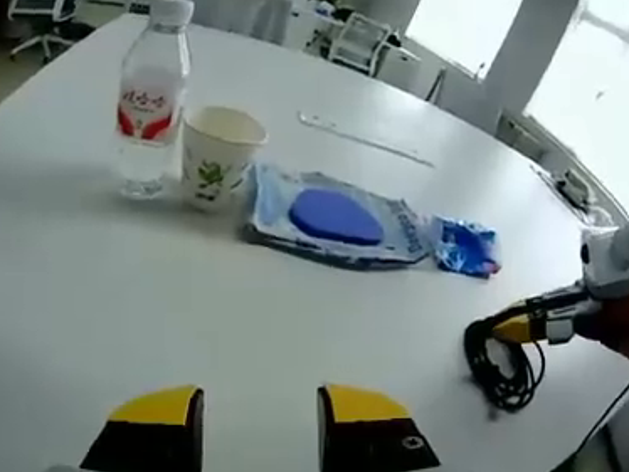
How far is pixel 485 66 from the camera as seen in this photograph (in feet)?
9.536

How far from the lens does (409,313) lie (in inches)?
12.91

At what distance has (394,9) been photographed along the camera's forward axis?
4142 millimetres

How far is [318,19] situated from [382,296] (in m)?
3.458

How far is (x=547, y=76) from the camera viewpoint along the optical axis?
2.325m

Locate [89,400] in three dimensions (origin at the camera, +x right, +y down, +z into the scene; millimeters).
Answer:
(-123, 95, 156)

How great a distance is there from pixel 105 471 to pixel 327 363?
0.205 metres

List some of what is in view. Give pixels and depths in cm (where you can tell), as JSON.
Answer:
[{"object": "thin pale strip", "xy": [357, 138], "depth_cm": 60.6}, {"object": "coiled black cable", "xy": [500, 358]}, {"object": "paper cup", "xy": [221, 157], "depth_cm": 27.1}, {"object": "blue disc", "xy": [338, 217], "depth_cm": 37.2}, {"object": "water bottle", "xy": [150, 94]}, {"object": "round white table", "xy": [49, 321], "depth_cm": 17.4}]

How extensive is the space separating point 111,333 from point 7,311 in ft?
0.248

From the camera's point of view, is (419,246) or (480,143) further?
(480,143)

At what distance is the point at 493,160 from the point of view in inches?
40.45

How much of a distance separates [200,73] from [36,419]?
1.956 feet

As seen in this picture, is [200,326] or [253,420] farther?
[200,326]

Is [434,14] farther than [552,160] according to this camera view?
Yes

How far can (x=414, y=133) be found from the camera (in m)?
0.801

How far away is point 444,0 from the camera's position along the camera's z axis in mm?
3375

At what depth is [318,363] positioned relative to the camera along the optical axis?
24.6 centimetres

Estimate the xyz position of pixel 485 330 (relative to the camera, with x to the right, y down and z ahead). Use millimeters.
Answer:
(186, 99, 343)
